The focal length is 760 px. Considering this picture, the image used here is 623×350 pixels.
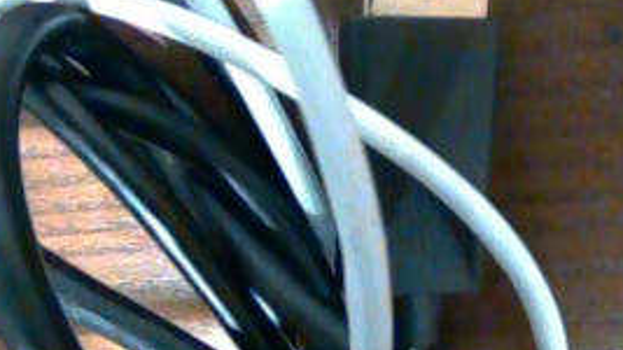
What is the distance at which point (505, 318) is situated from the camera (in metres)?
0.08

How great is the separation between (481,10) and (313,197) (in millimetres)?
24

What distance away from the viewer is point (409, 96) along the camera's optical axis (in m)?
0.07

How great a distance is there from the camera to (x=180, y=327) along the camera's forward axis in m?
0.10

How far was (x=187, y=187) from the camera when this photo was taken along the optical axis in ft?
0.26

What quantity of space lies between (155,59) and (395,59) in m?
0.03

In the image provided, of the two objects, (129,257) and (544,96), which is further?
(129,257)

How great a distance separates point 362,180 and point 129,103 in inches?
1.06

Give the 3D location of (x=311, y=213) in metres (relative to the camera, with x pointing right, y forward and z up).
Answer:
(0.000, 0.078, -0.004)

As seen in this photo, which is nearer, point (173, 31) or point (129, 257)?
point (173, 31)

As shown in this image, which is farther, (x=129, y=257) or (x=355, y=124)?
(x=129, y=257)

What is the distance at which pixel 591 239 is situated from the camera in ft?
0.25

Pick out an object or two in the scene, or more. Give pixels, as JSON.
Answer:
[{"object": "white cord", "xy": [348, 190]}]

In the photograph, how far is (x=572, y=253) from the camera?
0.258 ft

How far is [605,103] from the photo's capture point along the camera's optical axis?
0.242 feet

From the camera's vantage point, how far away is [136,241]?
9.7cm

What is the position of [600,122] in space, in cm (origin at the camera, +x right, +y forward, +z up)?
(2.9, 7.4, 0.5)
